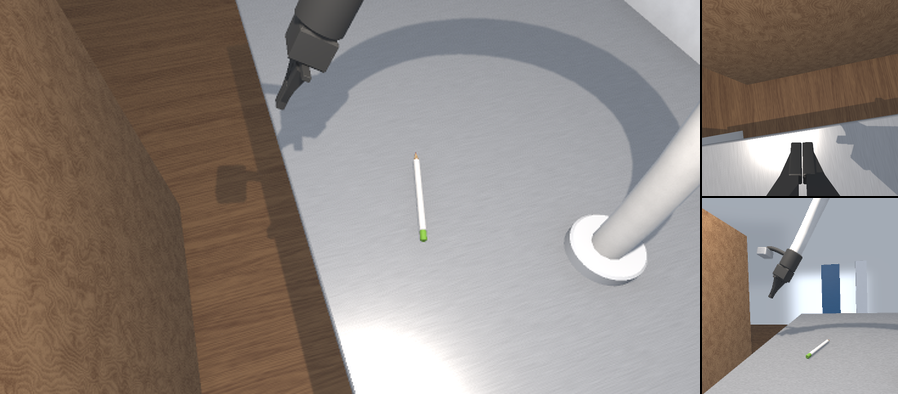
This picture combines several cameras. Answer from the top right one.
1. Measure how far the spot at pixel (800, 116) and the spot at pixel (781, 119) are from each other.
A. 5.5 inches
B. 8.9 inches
A
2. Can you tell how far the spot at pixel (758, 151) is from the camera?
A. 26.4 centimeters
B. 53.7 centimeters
A
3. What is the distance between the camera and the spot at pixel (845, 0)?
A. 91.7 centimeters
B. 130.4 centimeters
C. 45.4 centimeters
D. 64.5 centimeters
C
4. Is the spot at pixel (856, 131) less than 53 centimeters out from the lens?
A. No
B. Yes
B
